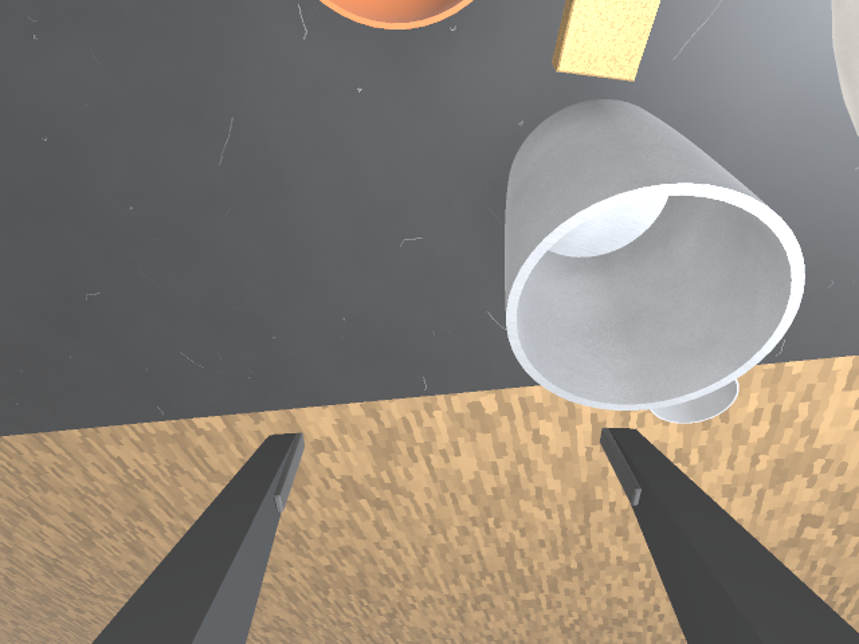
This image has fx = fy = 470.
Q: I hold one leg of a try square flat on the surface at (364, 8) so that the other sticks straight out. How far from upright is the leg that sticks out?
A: around 81°
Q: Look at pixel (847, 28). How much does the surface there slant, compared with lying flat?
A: around 80°
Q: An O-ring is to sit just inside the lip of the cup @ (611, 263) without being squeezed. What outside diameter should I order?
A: around 9 centimeters
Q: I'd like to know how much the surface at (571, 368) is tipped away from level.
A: around 90°
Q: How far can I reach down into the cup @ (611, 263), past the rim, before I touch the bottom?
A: around 11 centimeters
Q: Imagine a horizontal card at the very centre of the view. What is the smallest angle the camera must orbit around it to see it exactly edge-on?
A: around 52°
